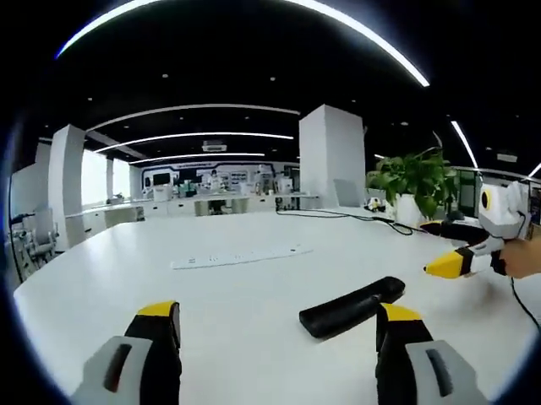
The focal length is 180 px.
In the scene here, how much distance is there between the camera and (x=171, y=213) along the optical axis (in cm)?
213.4

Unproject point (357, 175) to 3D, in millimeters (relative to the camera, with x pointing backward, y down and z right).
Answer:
(-3072, -739, 1436)

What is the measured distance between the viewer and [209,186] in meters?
3.754

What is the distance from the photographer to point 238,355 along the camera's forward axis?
0.117 meters

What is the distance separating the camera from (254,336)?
0.471 feet

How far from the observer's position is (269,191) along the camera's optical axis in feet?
9.606

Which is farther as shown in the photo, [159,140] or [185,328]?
[159,140]

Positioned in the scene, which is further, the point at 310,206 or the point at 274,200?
the point at 310,206

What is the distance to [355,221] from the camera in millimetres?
694

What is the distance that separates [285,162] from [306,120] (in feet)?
5.418

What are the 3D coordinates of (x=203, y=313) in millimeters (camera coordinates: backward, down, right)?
(-171, 113, -89)

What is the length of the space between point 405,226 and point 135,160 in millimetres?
6182

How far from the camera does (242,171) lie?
461.9cm

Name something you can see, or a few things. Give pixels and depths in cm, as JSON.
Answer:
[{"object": "white table", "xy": [211, 294], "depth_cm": 21.2}, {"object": "flush power strip", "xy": [240, 256], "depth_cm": 35.4}, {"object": "potted plant", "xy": [415, 181], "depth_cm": 46.7}, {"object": "white pillar", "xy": [331, 156], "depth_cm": 287.3}, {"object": "black remote control", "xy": [351, 305], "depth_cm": 16.7}]

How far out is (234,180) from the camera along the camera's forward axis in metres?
4.535

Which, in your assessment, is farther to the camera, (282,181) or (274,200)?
(282,181)

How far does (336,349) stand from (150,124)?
4627 millimetres

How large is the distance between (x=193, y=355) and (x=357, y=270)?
0.893ft
